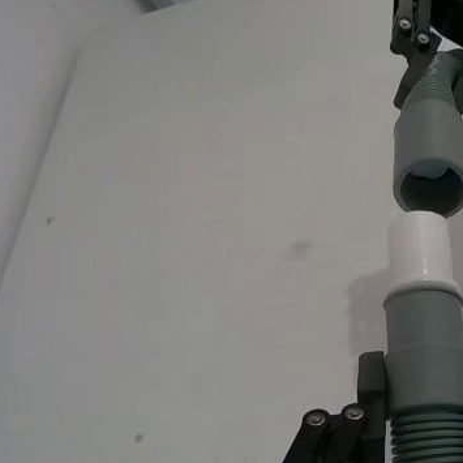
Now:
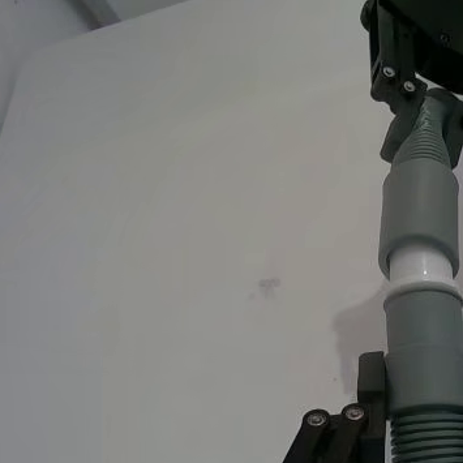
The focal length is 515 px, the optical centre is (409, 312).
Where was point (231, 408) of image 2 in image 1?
[260, 361]
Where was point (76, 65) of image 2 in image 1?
[135, 48]
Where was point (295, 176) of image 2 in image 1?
[332, 155]
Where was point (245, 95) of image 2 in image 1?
[290, 79]
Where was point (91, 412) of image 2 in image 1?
[133, 357]
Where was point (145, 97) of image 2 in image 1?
[196, 78]
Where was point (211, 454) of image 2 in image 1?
[240, 400]
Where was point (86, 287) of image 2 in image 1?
[134, 246]
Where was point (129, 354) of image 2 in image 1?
[170, 307]
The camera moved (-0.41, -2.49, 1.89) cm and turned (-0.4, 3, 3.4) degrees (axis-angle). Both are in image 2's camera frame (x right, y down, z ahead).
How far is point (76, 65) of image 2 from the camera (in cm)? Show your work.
Match in image 1: (135, 48)
Lens distortion: too large to triangulate
Depth: about 61.6 cm
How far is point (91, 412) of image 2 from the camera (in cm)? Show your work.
Match in image 1: (133, 357)
Lens distortion: small
Without the rotation = (133, 357) rotated by (0.4, -3, -3.4) degrees = (101, 372)
Parallax in y = 372 - 412 = -40 px
Pixels from centre = 372 - 312 = 60 px
Depth = (focal length * move down - pixels from centre * move ahead) / parallax = (515 * (-2.49) - 60 * 1.89) / (-40) = (-1282.35 - 113.4) / (-40) = -1395.75 / (-40) = 34.9 cm
